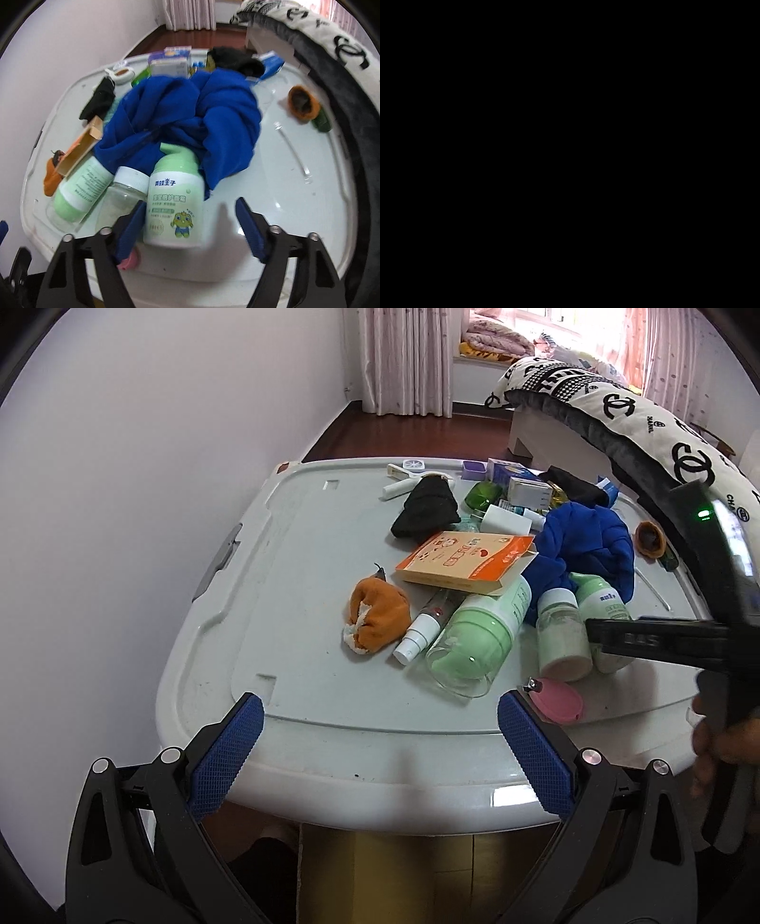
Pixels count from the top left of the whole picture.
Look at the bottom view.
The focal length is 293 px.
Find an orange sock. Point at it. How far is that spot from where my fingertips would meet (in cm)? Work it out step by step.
Where the fingertips would meet: at (381, 691), depth: about 13.1 cm
Orange sock: at (380, 616), depth: about 19.9 cm
Ahead = object depth - fingertip depth = 19.9 - 13.1 = 6.8 cm
Right of the fingertips: about -0.1 cm
Down from the fingertips: about -3.3 cm
Distance = sqrt(ahead^2 + right^2 + down^2) = sqrt(6.8^2 + (-0.1)^2 + (-3.3)^2) = 7.6 cm
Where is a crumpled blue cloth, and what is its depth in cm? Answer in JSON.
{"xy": [584, 544], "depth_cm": 21.0}
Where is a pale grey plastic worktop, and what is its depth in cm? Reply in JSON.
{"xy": [309, 535], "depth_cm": 30.3}
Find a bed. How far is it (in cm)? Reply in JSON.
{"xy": [537, 435], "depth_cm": 91.1}
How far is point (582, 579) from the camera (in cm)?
21.4
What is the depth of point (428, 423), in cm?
151.6
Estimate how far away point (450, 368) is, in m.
1.279
